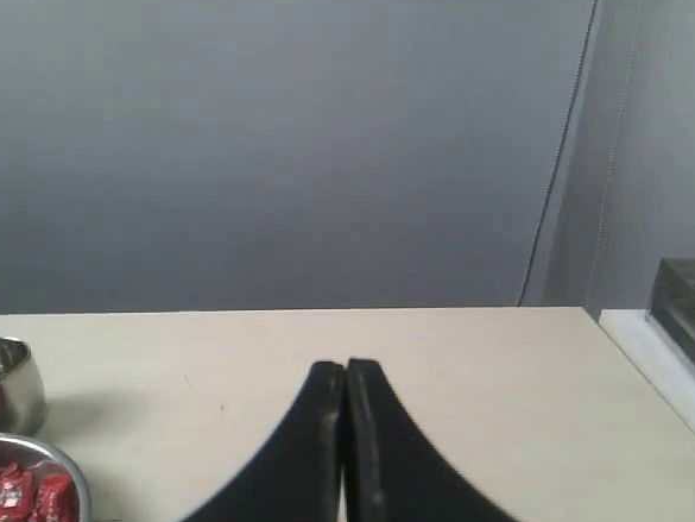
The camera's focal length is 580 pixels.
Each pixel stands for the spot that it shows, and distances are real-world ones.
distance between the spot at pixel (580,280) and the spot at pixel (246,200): 23 inches
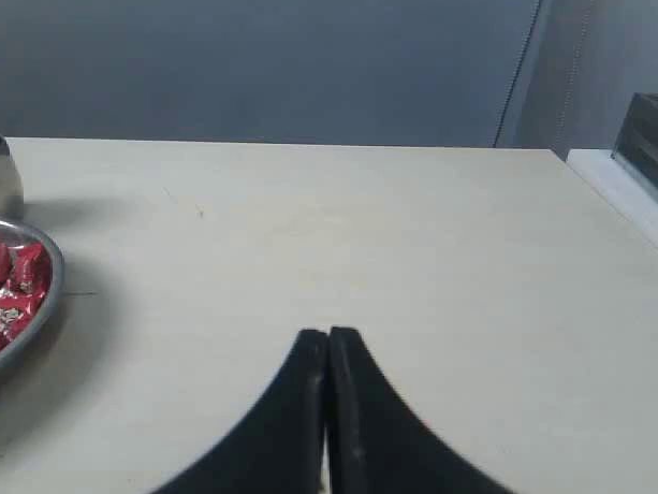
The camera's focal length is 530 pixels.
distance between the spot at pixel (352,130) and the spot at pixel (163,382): 27 inches
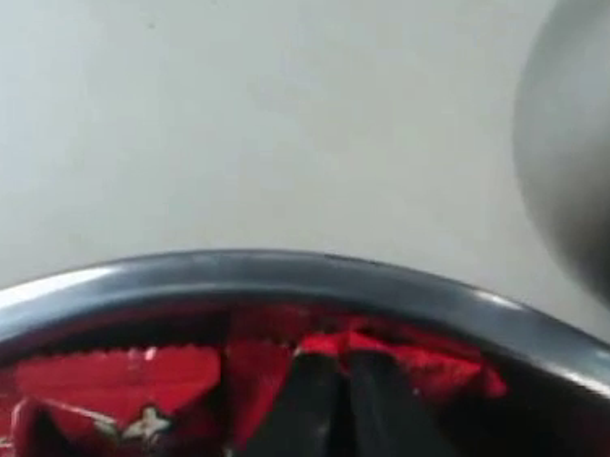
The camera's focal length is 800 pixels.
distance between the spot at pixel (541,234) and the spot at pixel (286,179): 2 inches
